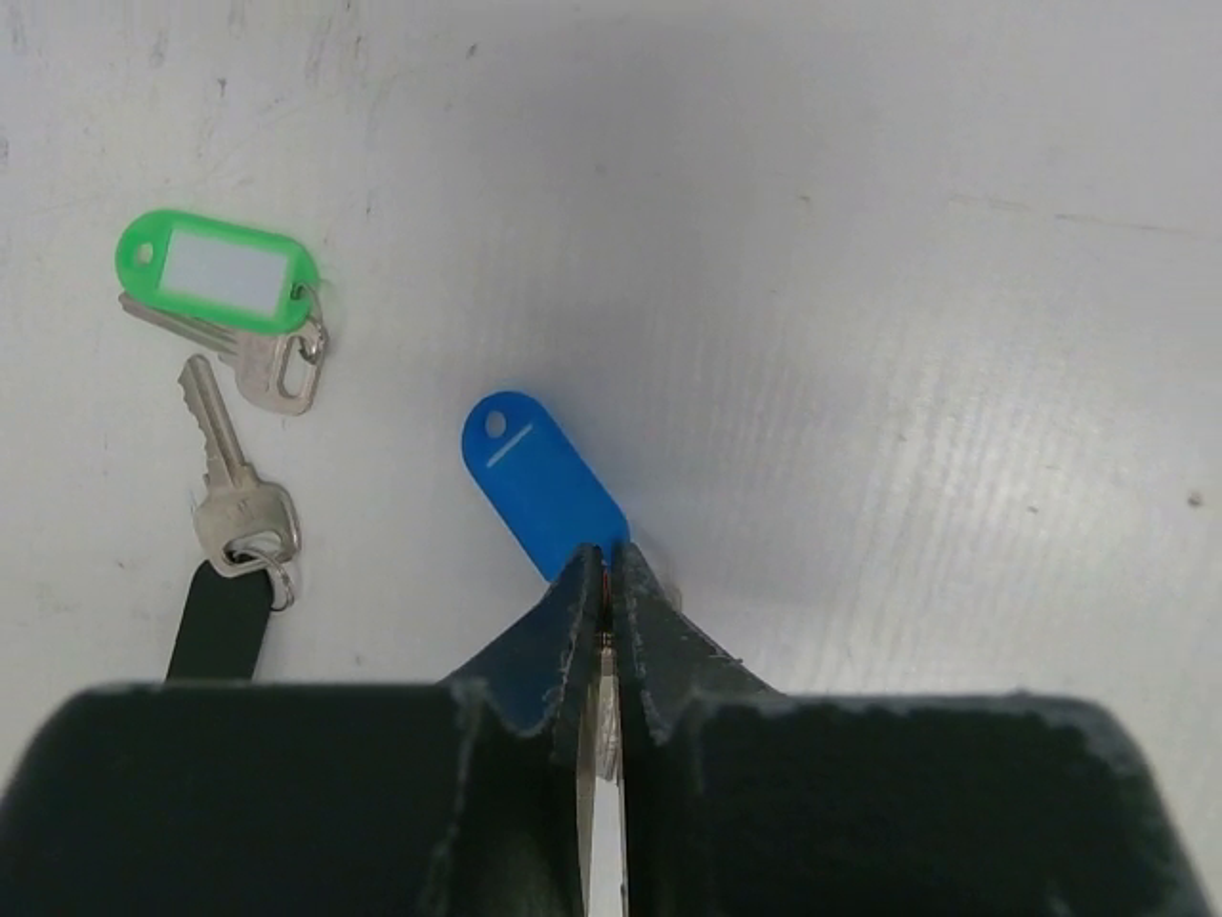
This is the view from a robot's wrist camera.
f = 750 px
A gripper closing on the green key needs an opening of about 0.02m.
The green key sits 0.17m from the camera.
